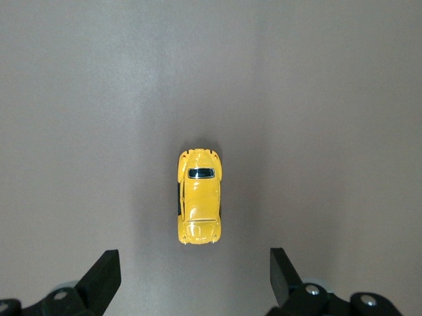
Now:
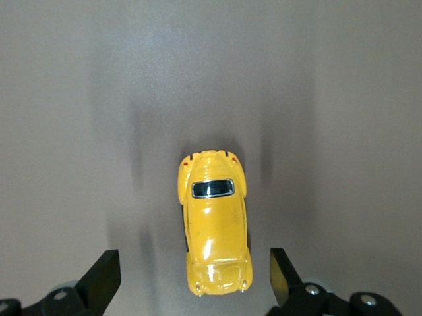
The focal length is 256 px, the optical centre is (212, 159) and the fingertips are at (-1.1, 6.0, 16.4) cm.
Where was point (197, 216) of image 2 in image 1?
[189, 190]
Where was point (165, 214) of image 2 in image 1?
[168, 188]
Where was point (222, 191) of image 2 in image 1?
[206, 175]
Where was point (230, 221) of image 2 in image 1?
[210, 194]
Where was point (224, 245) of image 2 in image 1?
[204, 210]
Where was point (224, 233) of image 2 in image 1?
[205, 202]
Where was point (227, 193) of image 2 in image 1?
[209, 177]
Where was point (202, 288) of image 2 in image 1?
[187, 238]
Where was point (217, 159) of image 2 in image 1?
[204, 155]
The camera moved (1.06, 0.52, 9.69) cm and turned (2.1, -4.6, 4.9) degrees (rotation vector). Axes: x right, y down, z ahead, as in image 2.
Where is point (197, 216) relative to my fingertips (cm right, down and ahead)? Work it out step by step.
In image 1: (189, 190)
Lens distortion: small
Without the rotation = (189, 190) rotated by (-2.1, 4.6, -4.9) degrees = (213, 200)
Shift in x = 213 - 197 = 16 px
Pixels from centre = 213 - 212 = 1 px
Depth = (focal length * move right - pixels from centre * move ahead) / shift = (256 * 1.06 - 1 * 9.69) / 16 = (271.36 - 9.69) / 16 = 261.67 / 16 = 16.4 cm
Right of the camera = (x - centre x) * depth / focal length = (197 - 212) * 16.4 / 256 = -1.0 cm
Down from the camera = (y - centre y) * depth / focal length = (216 - 159) * 16.4 / 256 = 3.7 cm
From the fingertips = (right, down, depth) - fingertips = (-1.0, 3.7, 16.4) - (-1.1, 6.0, 16.4) = (0.1, -2.3, 0.0) cm
Would the fingertips close on that exact spot? no
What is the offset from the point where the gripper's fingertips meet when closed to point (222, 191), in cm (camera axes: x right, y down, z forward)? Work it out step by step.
In image 1: (206, 175)
Lens distortion: small
Without the rotation = (206, 175) rotated by (-2.1, 4.6, -4.9) degrees = (228, 184)
Shift in y = 184 - 191 = -7 px, too small to triangulate
Estimated depth: about 16.5 cm
Right of the camera = (x - centre x) * depth / focal length = (222 - 212) * 16.5 / 256 = 0.6 cm
Down from the camera = (y - centre y) * depth / focal length = (191 - 159) * 16.5 / 256 = 2.1 cm
From the fingertips = (right, down, depth) - fingertips = (0.6, 2.1, 16.5) - (-1.1, 6.0, 16.4) = (1.7, -3.9, 0.1) cm
Would the fingertips close on that exact spot? no
